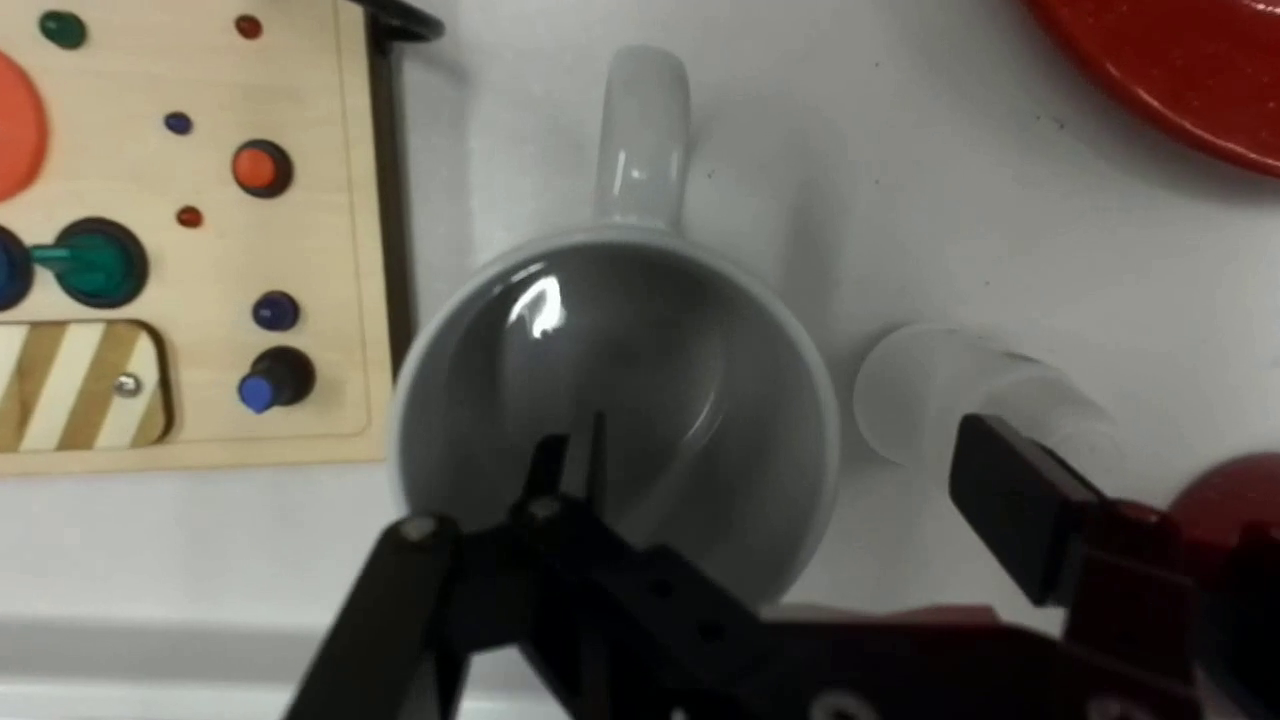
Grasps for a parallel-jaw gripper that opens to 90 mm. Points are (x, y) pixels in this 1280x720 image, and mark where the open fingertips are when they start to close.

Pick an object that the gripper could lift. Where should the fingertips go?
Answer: [[252, 313], [315, 438]]

